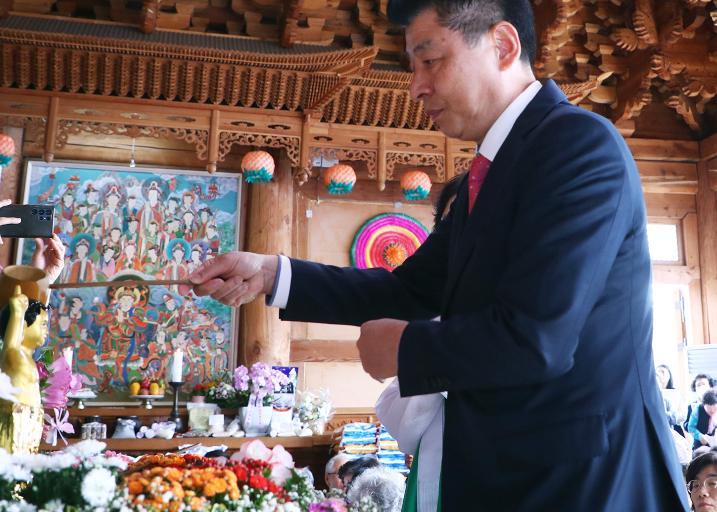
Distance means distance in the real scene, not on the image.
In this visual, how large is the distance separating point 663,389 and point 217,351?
11.1 ft

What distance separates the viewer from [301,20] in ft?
18.5

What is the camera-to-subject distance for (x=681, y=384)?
702 centimetres

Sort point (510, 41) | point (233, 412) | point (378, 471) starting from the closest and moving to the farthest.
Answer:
point (510, 41) → point (378, 471) → point (233, 412)

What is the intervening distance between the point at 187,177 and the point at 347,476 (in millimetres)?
3379

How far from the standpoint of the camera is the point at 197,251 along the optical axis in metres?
5.86

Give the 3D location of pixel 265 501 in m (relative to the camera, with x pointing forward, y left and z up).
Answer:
(0.75, 0.09, -0.23)

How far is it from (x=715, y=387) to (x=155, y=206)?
470 centimetres

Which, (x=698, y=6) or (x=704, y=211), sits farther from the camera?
(x=704, y=211)

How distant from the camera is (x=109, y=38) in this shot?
15.9ft

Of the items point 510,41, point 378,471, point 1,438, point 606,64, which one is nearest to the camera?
point 1,438

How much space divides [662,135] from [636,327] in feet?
22.2

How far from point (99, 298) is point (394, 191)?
2550mm

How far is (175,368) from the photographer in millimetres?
4885

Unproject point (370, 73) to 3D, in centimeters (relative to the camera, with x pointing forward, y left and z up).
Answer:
(556, -9, 130)

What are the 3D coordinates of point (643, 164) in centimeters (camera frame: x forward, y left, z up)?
(709, -249, 81)

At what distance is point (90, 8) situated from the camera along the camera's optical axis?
17.7 feet

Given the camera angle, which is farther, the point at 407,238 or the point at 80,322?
the point at 407,238

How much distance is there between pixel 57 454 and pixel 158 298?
201 inches

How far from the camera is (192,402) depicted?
526 centimetres

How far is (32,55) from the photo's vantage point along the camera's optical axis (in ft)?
16.1

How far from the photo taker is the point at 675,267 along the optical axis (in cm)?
708

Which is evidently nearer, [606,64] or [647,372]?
[647,372]
